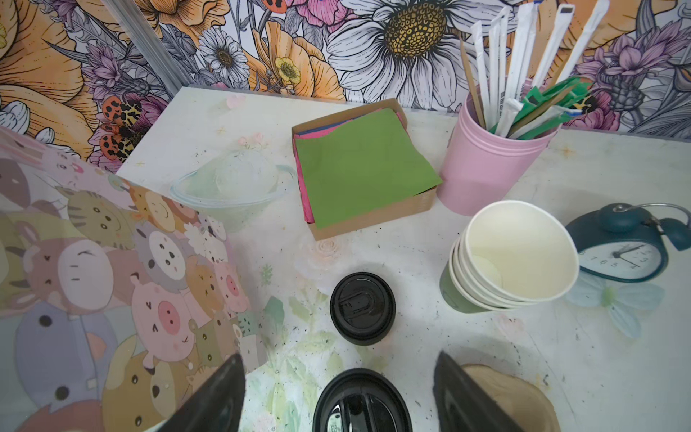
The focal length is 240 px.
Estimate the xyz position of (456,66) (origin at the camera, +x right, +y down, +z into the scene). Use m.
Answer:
(0.216, -0.280, 0.445)

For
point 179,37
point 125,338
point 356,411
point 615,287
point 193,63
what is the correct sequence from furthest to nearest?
point 193,63, point 179,37, point 615,287, point 356,411, point 125,338

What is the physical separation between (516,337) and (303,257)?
0.32m

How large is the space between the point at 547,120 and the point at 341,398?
304mm

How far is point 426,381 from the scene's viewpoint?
0.32m

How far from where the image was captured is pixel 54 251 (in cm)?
14.8

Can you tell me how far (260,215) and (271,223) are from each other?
0.095 feet

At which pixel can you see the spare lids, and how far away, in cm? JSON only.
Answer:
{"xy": [362, 306], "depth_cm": 31.4}

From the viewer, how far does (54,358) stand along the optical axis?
0.12 metres

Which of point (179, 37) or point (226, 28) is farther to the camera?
point (179, 37)

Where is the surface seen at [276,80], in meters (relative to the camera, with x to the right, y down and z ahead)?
(-0.154, -0.344, 0.598)

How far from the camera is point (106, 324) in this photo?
156 millimetres

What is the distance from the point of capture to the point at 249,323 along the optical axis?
33.1 centimetres

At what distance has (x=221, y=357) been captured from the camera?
245 millimetres

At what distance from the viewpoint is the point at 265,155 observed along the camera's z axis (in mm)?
519

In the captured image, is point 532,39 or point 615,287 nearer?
point 532,39

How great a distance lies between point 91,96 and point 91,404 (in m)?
0.68

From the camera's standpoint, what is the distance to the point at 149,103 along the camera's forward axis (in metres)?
0.65
